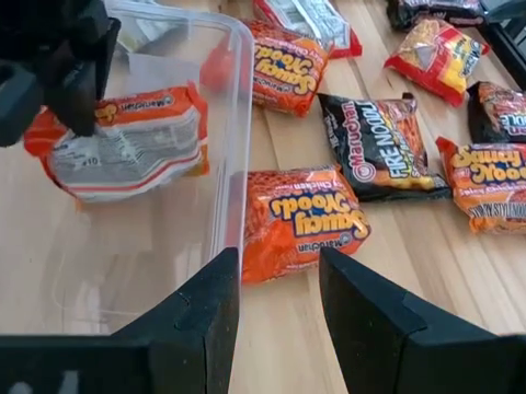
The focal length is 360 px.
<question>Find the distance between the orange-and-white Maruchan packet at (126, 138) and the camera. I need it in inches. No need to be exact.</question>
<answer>about 10 inches</answer>
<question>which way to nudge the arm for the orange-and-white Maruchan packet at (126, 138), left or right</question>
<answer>left</answer>
